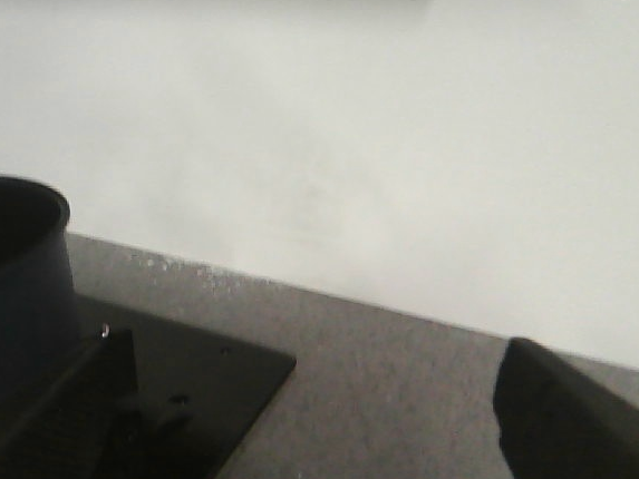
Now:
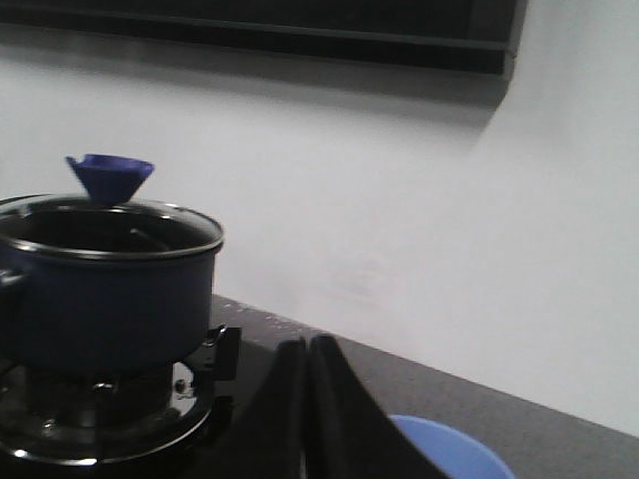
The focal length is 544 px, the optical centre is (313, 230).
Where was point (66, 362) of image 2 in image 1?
out of view
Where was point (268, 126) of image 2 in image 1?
[152, 26]
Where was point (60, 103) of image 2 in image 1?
out of view
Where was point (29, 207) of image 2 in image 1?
out of view
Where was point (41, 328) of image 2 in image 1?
out of view
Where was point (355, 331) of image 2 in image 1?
[304, 274]
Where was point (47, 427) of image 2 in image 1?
out of view
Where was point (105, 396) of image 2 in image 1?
out of view
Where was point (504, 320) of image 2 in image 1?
[481, 244]
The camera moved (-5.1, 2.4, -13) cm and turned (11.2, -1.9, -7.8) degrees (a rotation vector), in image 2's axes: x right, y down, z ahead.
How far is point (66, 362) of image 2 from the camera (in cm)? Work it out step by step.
In image 1: out of view, so can't triangulate
Depth ≈ 34.9 cm
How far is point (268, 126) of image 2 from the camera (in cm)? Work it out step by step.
In image 1: (152, 26)
Lens distortion: small
Corrected for the turn = (152, 26) rotated by (-11.2, 1.9, 7.8) degrees = (200, 124)
Disparity in x = 200 − 268 = -68 px
Pixels from centre = 200 − 313 = -113 px
Depth = (focal length × move right − pixels from centre × move ahead) / disparity = (544 × (-5.1) − (-113) × (-13)) / (-68) = (-2774.4 − 1469) / (-68) = -4243.4 / (-68) = 62.4 cm
